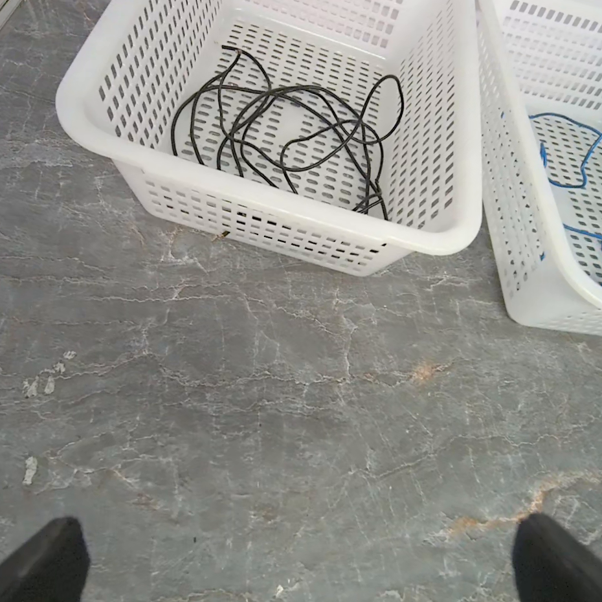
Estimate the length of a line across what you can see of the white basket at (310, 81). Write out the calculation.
Actual span ≈ 26.4 cm
Endpoints: (99, 20), (479, 131)
Span in pixels = √((479 - 99)² + (131 - 20)²) = 396 px
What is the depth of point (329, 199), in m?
0.39
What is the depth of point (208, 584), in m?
0.25
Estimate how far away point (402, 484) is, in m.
0.30
